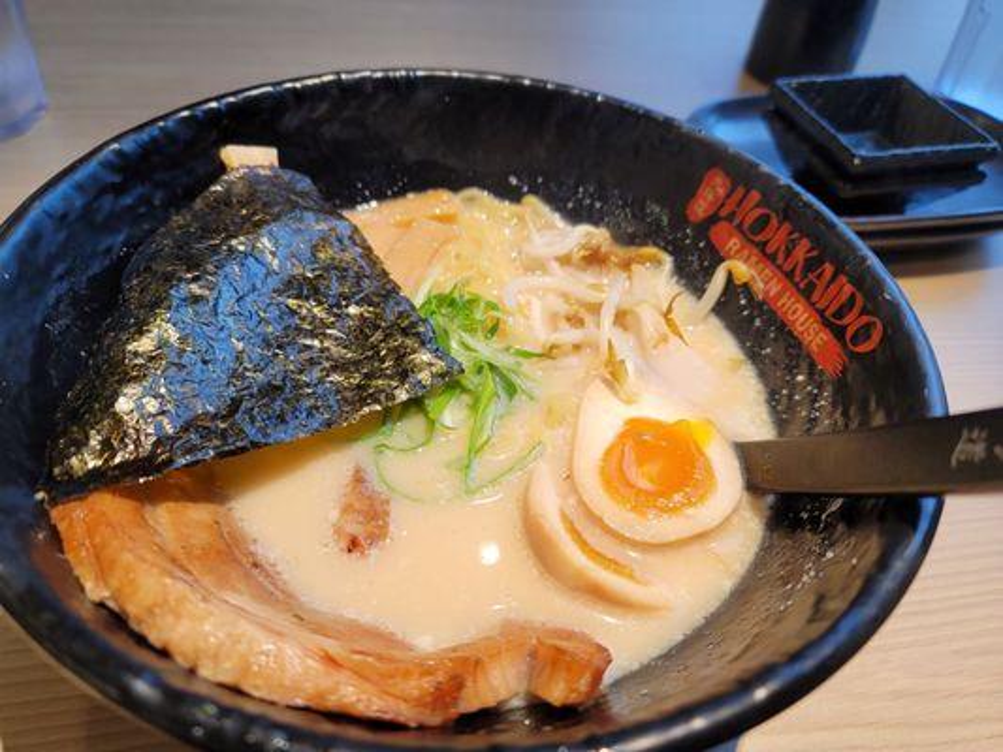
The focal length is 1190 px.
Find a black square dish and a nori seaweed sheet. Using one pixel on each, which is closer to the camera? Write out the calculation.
Black square dish: at (879, 123), depth ≈ 46.5 cm
Nori seaweed sheet: at (241, 337), depth ≈ 28.2 cm
Compare the depths: 28.2 < 46.5
Answer: nori seaweed sheet
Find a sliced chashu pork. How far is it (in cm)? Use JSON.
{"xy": [270, 625], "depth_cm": 23.9}
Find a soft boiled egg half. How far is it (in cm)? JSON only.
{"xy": [652, 465], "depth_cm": 30.2}
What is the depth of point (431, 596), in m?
0.278
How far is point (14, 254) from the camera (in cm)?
27.1
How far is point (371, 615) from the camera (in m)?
0.273
